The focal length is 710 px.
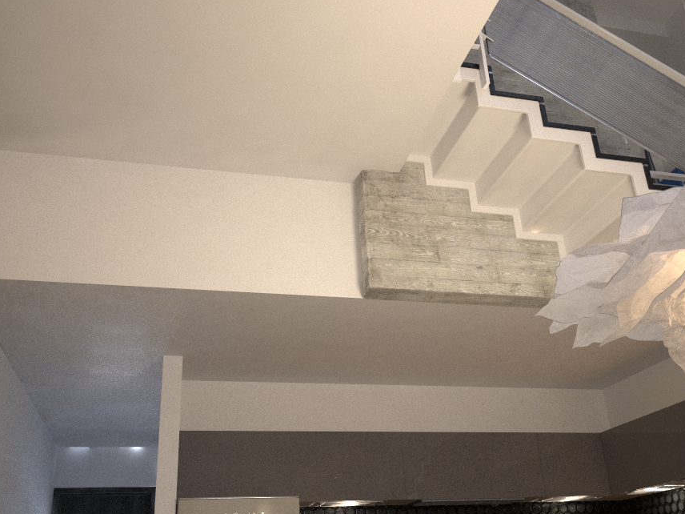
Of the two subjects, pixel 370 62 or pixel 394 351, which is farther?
pixel 394 351

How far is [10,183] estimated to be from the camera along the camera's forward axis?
162 inches

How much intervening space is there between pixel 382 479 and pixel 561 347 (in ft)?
5.64

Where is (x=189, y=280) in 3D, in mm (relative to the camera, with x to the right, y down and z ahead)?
(-892, 139, 4130)

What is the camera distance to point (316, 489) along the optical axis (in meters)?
5.27

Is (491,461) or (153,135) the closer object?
(153,135)

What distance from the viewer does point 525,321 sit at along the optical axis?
4.86m

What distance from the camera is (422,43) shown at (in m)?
3.56

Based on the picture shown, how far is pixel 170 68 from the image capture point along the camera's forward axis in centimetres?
364

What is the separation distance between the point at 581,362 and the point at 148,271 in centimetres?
363

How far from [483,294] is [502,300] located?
18 cm

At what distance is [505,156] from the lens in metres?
4.29

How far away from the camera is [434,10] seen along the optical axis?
133 inches

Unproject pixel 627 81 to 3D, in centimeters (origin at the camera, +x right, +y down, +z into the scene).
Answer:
(167, -103, 418)

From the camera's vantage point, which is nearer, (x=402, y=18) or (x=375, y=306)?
(x=402, y=18)

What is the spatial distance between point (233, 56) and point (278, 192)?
44.4 inches

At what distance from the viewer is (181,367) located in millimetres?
5154

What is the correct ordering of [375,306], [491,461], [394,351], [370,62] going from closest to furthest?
1. [370,62]
2. [375,306]
3. [394,351]
4. [491,461]

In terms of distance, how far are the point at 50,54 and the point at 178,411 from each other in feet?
8.45

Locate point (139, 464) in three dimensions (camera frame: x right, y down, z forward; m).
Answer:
(-2.30, 2.36, 7.97)

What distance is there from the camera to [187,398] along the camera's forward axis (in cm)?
569

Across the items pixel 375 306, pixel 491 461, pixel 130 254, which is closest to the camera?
pixel 130 254

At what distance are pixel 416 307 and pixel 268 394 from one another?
191cm
